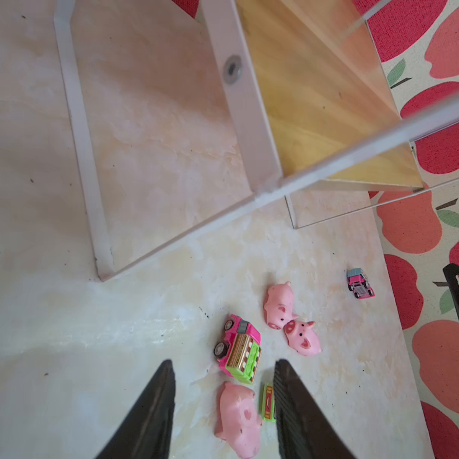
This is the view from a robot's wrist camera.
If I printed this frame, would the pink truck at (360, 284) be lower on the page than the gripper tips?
No.
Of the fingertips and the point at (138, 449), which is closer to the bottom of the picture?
The point at (138, 449).
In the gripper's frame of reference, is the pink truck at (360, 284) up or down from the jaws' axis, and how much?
Down by 20.4 cm.
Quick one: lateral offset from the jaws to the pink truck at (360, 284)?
Right by 24.2 cm.
